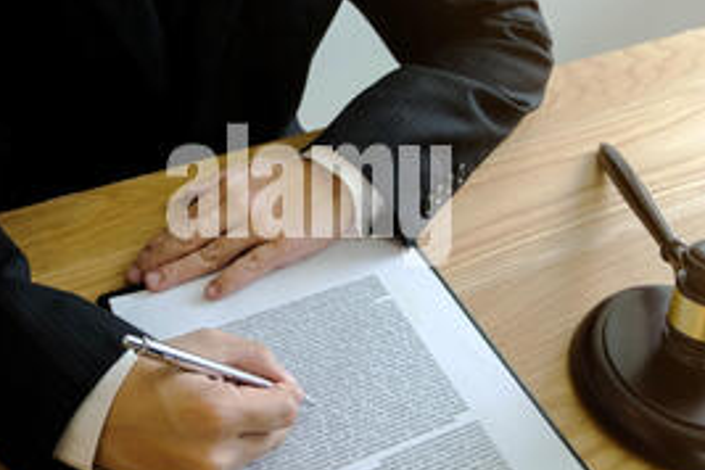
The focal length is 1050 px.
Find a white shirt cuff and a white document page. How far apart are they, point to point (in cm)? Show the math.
White shirt cuff: at (93, 421), depth ≈ 56.3 cm
White document page: at (394, 447), depth ≈ 55.8 cm
Offset in the image plane ≈ 16.2 cm
Depth offset = 56.3 - 55.8 = 0.5 cm
Straight-line distance = √(offset in the image plane² + depth offset²) = √(16.2² + 0.5²) = 16.2 cm
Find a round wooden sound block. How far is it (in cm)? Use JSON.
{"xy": [682, 394], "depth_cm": 56.7}
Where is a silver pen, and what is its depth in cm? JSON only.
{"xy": [194, 363], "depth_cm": 56.0}
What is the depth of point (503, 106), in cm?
77.6
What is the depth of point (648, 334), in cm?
60.4
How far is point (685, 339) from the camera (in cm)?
57.1
